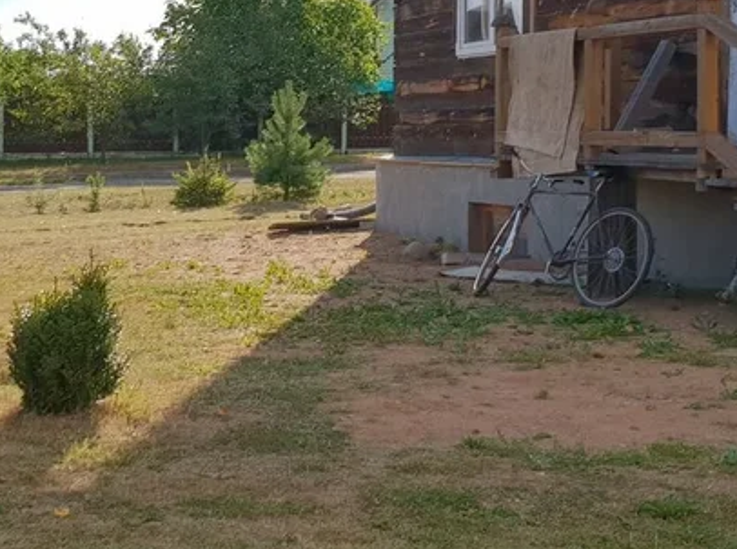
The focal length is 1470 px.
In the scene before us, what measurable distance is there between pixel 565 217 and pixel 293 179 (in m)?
12.3

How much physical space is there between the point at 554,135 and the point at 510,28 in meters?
1.62

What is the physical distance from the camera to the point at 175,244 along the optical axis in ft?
58.0

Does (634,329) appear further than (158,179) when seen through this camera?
No

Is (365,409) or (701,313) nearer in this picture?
(365,409)

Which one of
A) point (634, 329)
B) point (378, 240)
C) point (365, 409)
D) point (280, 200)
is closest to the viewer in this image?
point (365, 409)

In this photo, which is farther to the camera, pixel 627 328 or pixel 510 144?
pixel 510 144

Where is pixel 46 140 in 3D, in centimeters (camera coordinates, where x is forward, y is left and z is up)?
(4866, 1078, 447)

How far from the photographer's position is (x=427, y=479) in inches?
254

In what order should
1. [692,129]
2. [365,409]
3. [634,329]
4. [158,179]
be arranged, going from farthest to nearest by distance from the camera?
[158,179]
[692,129]
[634,329]
[365,409]

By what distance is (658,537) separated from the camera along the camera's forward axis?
220 inches

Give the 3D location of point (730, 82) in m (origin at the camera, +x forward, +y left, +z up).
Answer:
(12.41, -2.96, 1.58)

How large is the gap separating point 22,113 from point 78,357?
4120 cm

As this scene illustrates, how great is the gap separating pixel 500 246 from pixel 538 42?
1.75m

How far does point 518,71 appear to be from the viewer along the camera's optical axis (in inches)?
503

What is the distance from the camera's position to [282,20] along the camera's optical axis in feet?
179

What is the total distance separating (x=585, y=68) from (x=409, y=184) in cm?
542

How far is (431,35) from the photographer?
16583 millimetres

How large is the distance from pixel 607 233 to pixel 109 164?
3561cm

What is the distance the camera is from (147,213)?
80.9 ft

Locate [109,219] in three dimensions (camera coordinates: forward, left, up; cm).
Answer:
(2321, 411, 88)

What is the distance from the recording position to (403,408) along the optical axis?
8.11 m

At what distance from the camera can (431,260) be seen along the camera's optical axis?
15509 mm
